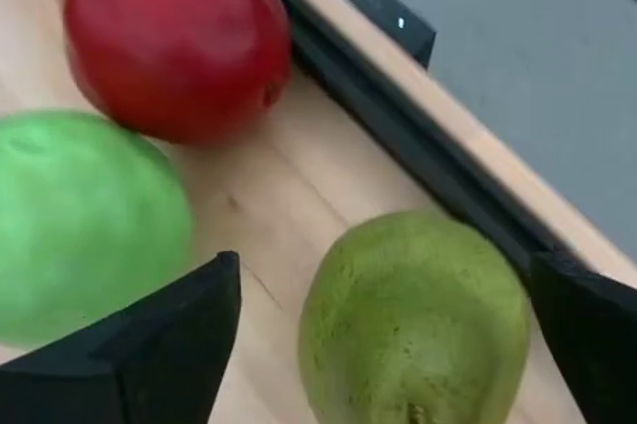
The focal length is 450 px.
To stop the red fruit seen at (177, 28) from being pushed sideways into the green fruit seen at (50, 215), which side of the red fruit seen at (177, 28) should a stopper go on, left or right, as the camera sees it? Left.
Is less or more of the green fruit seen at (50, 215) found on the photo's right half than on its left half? Less.
